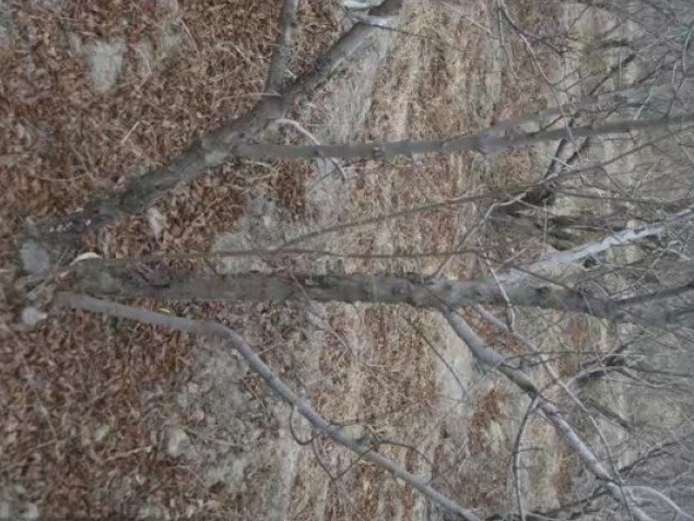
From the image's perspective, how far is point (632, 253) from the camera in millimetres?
8425

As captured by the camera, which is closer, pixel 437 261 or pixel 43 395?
pixel 43 395

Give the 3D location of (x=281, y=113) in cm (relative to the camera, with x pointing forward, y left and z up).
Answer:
(272, 24, 55)

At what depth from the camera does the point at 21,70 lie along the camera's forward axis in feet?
10.3

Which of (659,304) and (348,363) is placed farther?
(348,363)

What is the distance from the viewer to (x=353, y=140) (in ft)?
16.9

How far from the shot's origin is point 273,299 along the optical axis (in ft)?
9.68

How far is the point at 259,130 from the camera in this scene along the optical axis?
281cm

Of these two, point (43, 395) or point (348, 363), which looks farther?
point (348, 363)

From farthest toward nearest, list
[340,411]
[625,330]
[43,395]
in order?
1. [625,330]
2. [340,411]
3. [43,395]

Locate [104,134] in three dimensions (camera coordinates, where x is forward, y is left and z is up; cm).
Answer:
(344, 113, 59)

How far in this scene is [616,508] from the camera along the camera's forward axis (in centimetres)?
387

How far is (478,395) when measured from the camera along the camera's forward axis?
6523 millimetres

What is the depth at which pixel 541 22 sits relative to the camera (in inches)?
285

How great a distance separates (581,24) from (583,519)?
512 cm

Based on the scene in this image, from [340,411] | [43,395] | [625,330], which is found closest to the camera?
[43,395]

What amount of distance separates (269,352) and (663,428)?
9.47 feet

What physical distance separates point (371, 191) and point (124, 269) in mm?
2449

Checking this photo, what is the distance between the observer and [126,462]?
3531mm

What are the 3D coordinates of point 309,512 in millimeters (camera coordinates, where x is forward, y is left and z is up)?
(4690, 234, -1599)

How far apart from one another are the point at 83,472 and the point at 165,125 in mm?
1712

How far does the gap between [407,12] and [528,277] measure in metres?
3.33

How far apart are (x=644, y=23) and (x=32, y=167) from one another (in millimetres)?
5082
